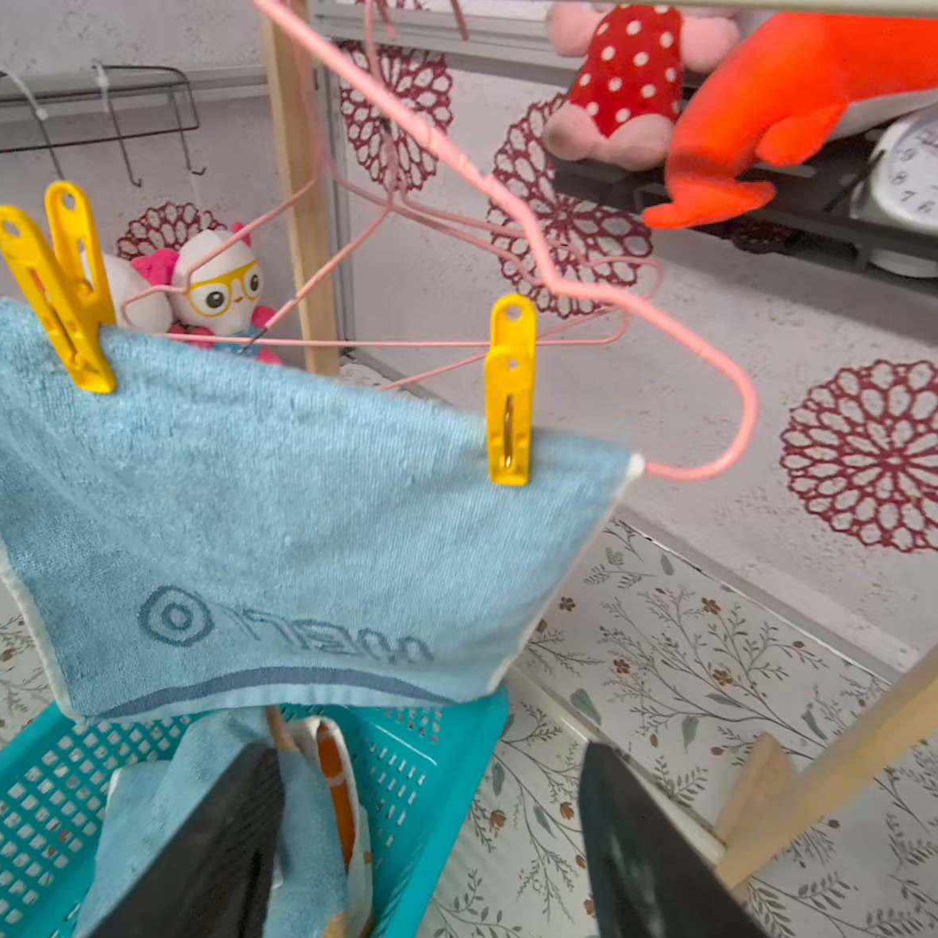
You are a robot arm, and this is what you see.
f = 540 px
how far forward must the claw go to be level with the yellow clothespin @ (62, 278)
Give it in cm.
To be level with the yellow clothespin @ (62, 278), the gripper must still advance 10.1 centimeters.
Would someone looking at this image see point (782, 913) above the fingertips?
No.
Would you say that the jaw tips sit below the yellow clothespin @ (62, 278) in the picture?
Yes.
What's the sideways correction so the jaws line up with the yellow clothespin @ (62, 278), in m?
For the fingers to line up with the yellow clothespin @ (62, 278), the hand should shift 0.109 meters to the left.
